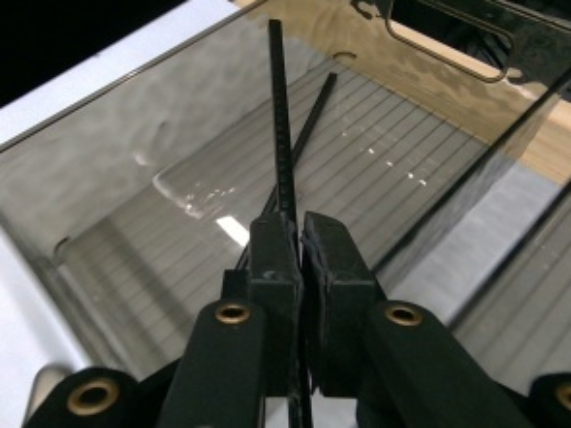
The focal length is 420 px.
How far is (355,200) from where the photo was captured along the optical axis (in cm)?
25.2

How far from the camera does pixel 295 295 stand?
0.074m

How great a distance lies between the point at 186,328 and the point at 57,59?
29.2cm

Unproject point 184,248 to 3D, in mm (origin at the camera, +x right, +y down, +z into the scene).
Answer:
(-58, 20, 236)

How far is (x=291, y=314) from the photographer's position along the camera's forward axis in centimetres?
7.4

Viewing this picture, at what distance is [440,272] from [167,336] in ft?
0.476

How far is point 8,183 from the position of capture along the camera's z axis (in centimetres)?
18.8

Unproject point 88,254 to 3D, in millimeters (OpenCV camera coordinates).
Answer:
(-114, 24, 234)

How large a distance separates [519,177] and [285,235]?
21.8 cm

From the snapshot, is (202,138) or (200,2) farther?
(200,2)

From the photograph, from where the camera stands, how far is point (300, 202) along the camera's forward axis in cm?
25.3

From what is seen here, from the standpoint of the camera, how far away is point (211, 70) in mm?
246

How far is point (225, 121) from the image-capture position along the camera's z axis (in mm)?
279

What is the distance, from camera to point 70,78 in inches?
12.69

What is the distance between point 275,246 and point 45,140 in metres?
0.161

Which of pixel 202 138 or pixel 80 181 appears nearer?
pixel 80 181

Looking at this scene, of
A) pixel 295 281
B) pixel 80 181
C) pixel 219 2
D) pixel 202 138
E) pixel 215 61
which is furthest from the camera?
pixel 219 2

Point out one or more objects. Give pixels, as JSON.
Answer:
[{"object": "thin black chopstick", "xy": [277, 107]}]
